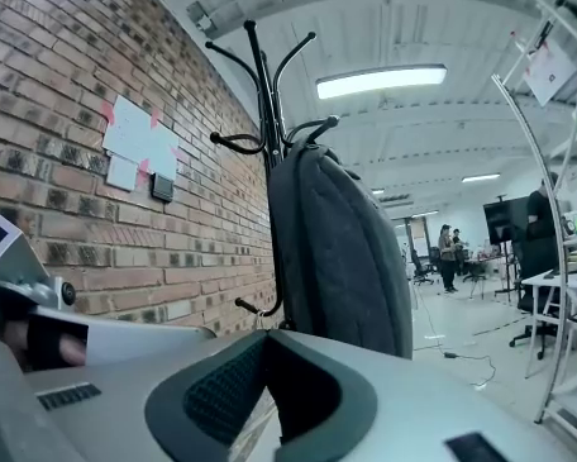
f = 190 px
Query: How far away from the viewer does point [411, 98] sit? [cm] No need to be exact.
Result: It's 181 cm away.
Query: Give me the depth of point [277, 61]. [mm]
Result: Close to 1352 mm.
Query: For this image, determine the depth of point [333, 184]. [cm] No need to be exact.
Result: 20 cm from the camera.
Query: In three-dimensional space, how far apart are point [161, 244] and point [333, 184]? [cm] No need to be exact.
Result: About 58 cm.
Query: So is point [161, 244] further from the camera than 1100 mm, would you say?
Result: no
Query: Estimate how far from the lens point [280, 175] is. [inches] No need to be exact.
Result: About 9 in.
